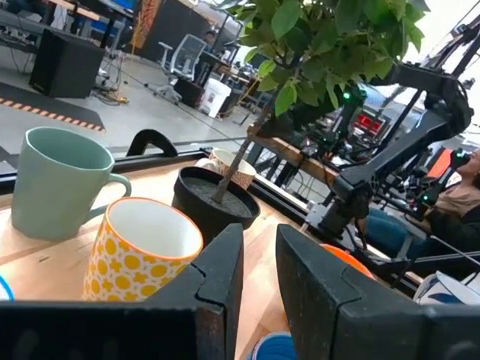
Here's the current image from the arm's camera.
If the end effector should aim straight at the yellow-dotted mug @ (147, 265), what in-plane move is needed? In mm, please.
Left 74 mm, down 84 mm.
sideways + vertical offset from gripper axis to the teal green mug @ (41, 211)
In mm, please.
Left 204 mm, down 82 mm.
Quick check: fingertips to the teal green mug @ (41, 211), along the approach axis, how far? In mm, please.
Roughly 197 mm.
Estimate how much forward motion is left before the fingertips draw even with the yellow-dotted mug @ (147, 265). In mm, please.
Roughly 107 mm.
